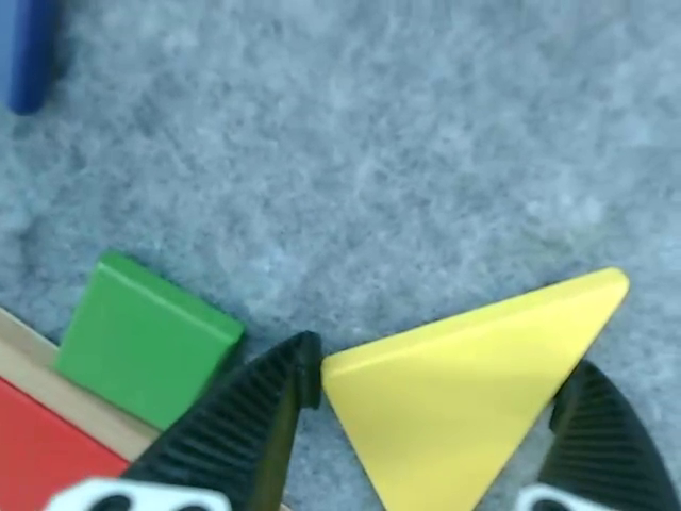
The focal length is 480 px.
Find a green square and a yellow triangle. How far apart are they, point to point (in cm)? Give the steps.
Green square: at (143, 345), depth ~ 11.0 cm
Yellow triangle: at (436, 401), depth ~ 11.0 cm
Difference across the image ~ 6.8 cm
Depth difference = 11.0 - 11.0 = 0.0 cm
Straight-line distance = sqrt(difference across the image**2 + depth difference**2) = sqrt(6.8**2 + 0.0**2) = 6.8 cm
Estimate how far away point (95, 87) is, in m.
0.10
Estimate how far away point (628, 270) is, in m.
0.10
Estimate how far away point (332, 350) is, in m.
0.12
